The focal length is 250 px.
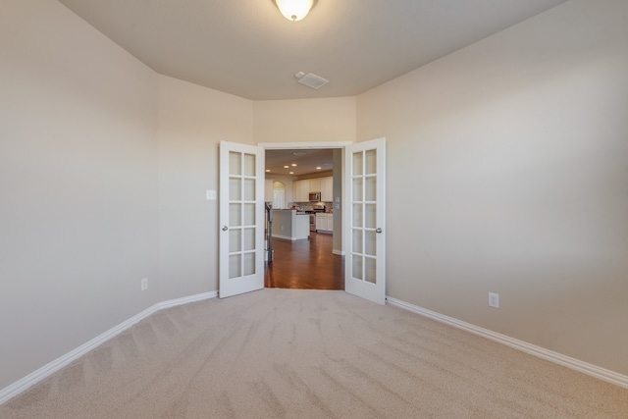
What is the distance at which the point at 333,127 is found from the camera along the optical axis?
347 cm

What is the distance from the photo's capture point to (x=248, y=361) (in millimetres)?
1859

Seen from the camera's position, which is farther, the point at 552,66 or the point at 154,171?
the point at 154,171

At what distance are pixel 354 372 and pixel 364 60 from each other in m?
2.79

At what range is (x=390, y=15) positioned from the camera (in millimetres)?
1965

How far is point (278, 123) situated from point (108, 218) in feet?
7.40

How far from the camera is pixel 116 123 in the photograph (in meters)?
2.33

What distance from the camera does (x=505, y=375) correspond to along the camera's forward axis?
1.73 metres

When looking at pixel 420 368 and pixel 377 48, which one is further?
pixel 377 48

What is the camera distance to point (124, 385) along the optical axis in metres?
1.62

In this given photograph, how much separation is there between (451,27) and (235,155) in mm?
2665

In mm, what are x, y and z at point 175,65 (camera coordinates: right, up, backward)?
(-1467, 1524, -2668)

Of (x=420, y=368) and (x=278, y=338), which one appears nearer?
(x=420, y=368)

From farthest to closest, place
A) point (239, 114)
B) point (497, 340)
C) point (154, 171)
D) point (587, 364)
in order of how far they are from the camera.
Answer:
point (239, 114) > point (154, 171) > point (497, 340) > point (587, 364)

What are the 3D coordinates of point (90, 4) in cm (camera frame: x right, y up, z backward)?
(-164, 151, -185)

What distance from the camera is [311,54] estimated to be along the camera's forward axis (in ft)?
8.13

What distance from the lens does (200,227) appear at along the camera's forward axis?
314 cm

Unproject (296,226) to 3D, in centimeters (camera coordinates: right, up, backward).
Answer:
(-56, -55, -827)

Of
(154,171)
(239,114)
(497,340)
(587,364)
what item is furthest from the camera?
(239,114)

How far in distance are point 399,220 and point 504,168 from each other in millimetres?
1115

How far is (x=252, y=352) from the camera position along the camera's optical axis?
1.97m

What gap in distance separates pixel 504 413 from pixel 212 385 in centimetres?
172

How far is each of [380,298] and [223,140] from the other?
109 inches
